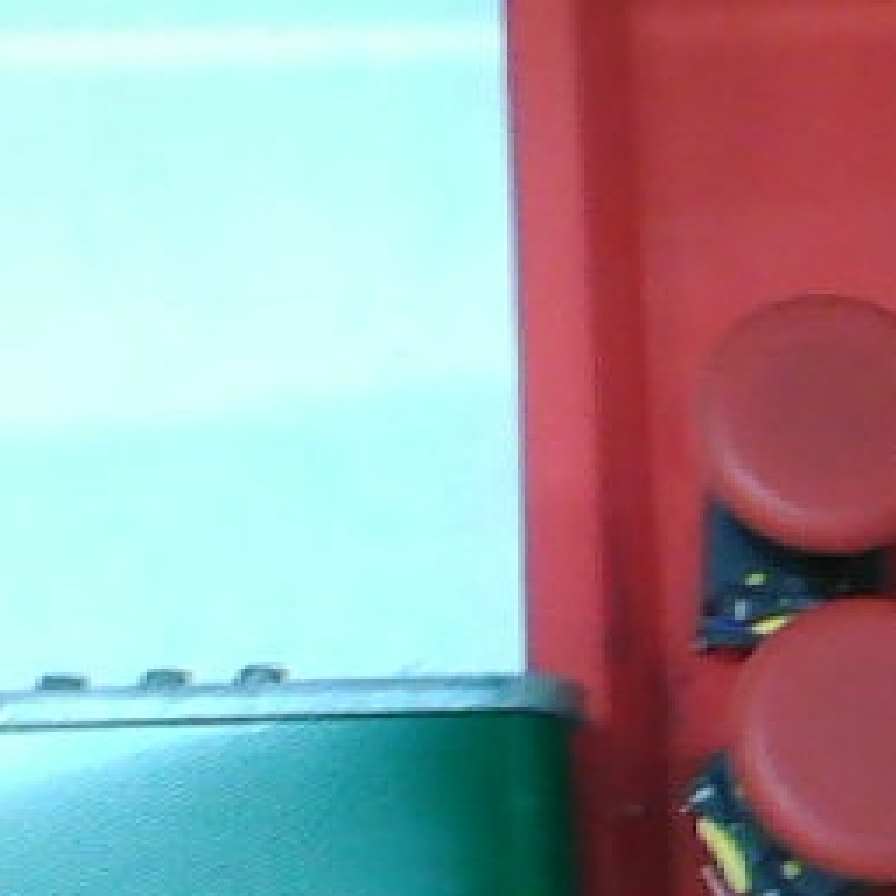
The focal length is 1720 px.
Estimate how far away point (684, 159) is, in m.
0.338
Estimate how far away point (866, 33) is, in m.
0.346
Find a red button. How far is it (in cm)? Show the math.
Position in the image: (873, 747)
Edge pixels: (873, 600), (873, 880)
Span in pixels = 880 - 600 = 280 px
Real span ≈ 3.7 cm
Depth = focal length · real span / span in pixels = 1720 · 3.7 / 280 = 22.7 cm
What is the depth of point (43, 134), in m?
0.346
